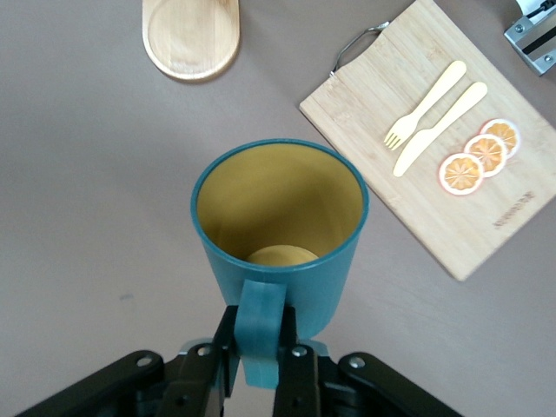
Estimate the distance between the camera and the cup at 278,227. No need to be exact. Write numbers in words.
nine inches

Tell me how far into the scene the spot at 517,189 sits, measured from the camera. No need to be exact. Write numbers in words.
eighteen inches

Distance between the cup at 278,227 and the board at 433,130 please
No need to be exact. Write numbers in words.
thirteen inches

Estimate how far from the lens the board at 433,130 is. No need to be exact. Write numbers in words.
eighteen inches

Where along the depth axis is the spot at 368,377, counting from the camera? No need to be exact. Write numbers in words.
four inches

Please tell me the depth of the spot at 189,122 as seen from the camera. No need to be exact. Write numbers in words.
nineteen inches

